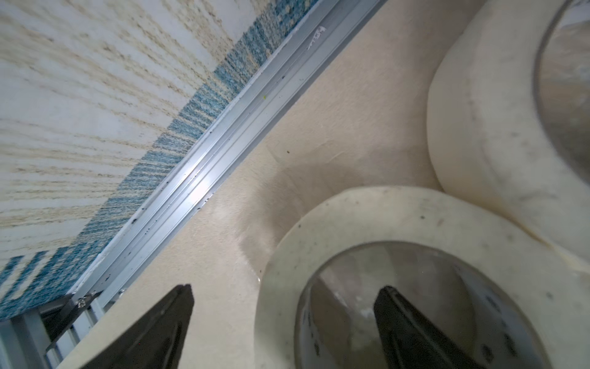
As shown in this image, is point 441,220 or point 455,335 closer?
point 441,220

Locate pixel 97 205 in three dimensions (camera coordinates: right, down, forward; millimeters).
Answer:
(-158, 21, 174)

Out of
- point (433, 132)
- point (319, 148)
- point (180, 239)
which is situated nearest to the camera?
point (433, 132)

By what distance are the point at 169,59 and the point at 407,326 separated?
0.571ft

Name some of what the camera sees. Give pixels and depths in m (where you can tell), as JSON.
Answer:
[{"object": "aluminium side rail", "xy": [207, 179], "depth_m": 0.192}, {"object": "cream-coloured masking-tape roll", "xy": [351, 217]}]

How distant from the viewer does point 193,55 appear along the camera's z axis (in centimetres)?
13.7

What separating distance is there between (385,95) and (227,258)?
0.411ft

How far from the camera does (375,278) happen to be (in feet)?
0.342

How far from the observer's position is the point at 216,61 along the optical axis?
0.495 ft

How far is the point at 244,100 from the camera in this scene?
0.187 metres

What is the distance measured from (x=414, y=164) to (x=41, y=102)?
190 mm

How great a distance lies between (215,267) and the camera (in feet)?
0.428

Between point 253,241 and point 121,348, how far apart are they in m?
0.070

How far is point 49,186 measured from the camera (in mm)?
137

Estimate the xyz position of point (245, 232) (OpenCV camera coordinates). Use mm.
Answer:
(-24, 31, 126)

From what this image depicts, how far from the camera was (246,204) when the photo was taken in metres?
0.126

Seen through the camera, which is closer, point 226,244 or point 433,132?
point 433,132

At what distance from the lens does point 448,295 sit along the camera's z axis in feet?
0.312
